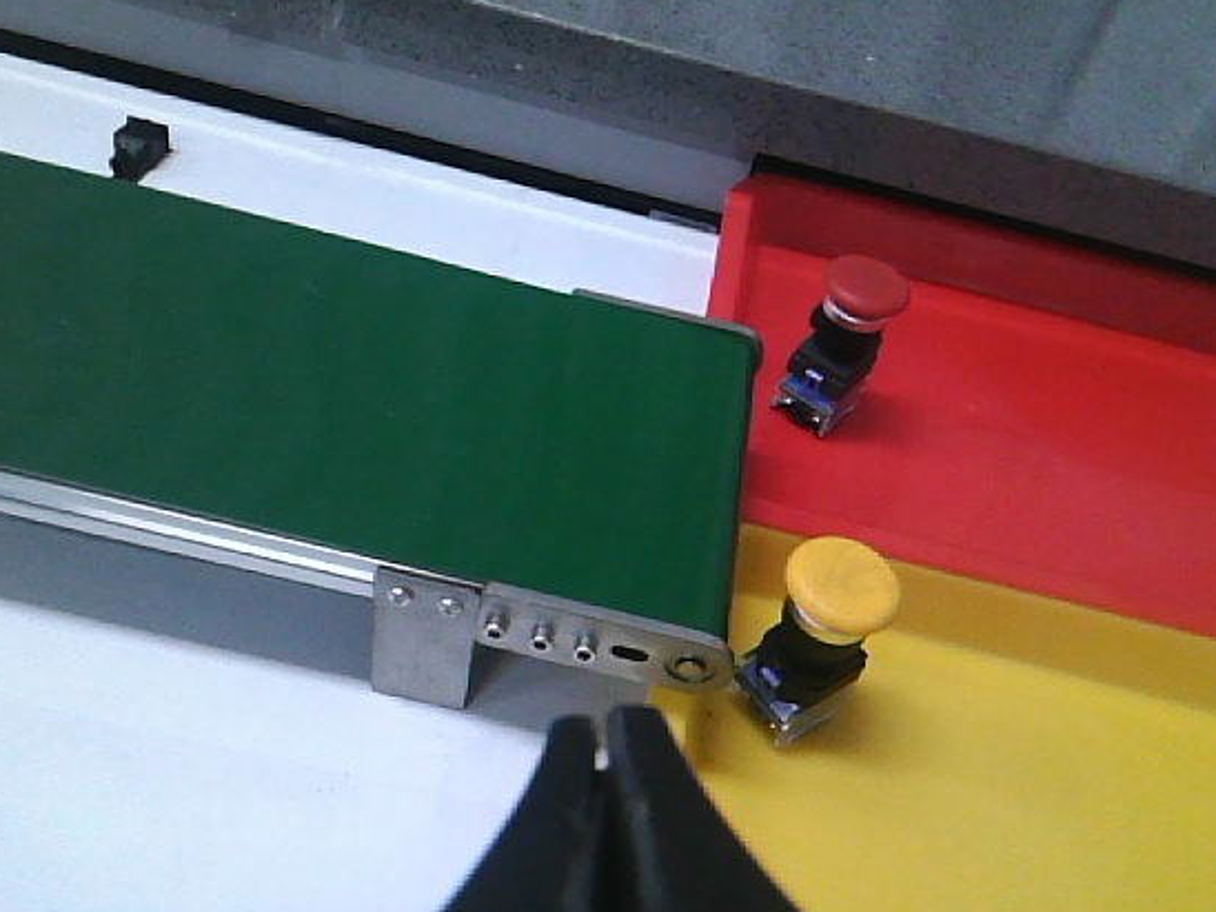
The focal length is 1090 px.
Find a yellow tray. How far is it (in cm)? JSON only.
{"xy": [1048, 824], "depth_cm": 39.0}
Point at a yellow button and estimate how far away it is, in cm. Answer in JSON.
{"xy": [842, 582], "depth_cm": 34.9}
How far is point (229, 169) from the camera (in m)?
0.57
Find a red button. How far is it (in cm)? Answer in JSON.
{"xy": [866, 287], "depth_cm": 45.7}
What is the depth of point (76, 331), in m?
0.37
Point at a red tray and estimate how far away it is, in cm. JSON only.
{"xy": [1083, 427], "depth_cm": 54.1}
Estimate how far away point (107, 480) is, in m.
0.34
